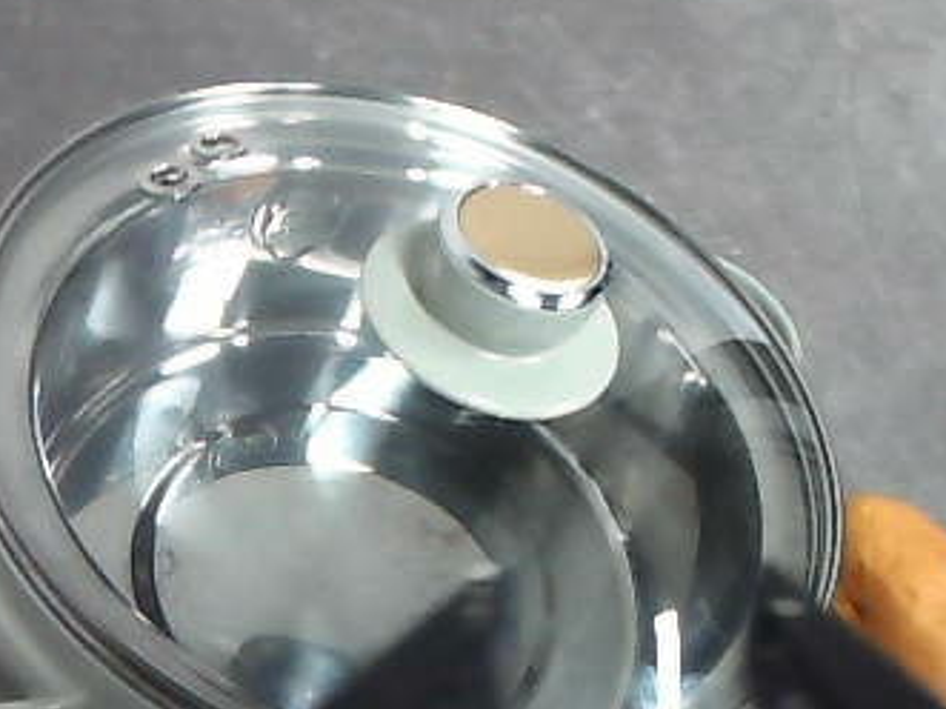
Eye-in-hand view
(1) How far must the fingertips go to be at the orange-brown oval potato (centimeters)?
Solution: roughly 36.2 cm
(2) How far does the hand have to reach forward to get level with the lid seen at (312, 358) (centimeters)?
Solution: roughly 28.8 cm
(3) Should the end effector go left or right so it's aligned with the lid?
Solution: left
